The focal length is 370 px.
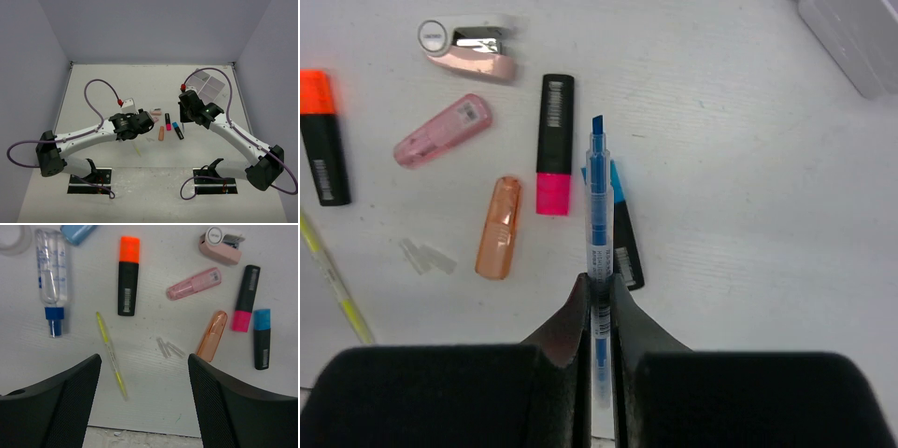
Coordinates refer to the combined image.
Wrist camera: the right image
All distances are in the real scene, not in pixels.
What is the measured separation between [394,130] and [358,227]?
90 millimetres

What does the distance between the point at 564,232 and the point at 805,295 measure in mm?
206

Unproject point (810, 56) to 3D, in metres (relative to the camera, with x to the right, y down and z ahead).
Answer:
(0.149, -0.126, 0.265)

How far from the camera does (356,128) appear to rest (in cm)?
29.6

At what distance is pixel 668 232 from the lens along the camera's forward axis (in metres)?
0.297

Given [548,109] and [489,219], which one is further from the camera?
[489,219]

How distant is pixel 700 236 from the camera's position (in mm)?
296

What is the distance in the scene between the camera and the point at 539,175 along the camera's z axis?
11.03 inches

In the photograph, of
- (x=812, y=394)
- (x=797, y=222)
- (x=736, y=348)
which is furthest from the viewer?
(x=736, y=348)

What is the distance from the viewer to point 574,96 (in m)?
0.275

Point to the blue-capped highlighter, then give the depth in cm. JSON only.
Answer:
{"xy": [626, 252], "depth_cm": 28.9}

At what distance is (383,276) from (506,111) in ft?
0.593

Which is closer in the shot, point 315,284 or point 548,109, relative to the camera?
point 548,109

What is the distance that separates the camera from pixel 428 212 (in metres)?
0.306

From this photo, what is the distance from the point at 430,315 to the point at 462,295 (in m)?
0.037

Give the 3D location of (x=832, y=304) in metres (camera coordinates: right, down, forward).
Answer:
(0.187, 0.062, 0.301)

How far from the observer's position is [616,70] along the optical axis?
27.5 cm

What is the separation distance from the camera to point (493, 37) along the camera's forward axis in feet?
0.848

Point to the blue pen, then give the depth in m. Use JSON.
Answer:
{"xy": [597, 206], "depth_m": 0.123}
